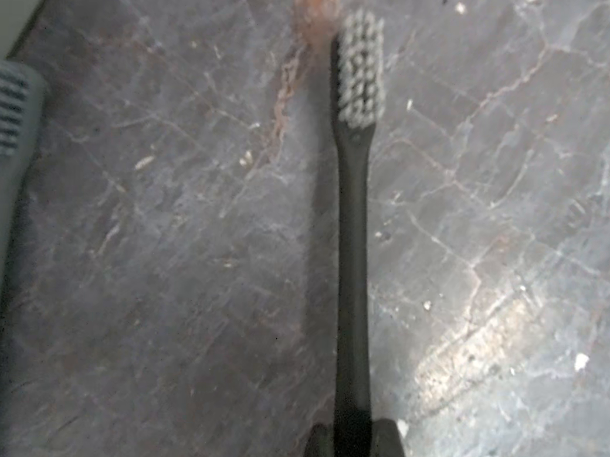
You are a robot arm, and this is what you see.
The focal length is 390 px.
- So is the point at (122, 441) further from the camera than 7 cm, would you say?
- yes
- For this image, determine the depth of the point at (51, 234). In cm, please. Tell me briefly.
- Depth: 10.3 cm.
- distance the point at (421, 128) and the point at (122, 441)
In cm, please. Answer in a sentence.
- That's roughly 10.8 cm.
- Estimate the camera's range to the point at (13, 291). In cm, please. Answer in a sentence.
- That's 10.5 cm.
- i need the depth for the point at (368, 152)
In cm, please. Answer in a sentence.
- That's 9.5 cm.
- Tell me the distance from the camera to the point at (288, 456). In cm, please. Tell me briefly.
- Estimated at 10.7 cm.
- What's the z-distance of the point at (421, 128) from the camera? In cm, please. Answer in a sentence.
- The point at (421, 128) sits about 9.8 cm away.
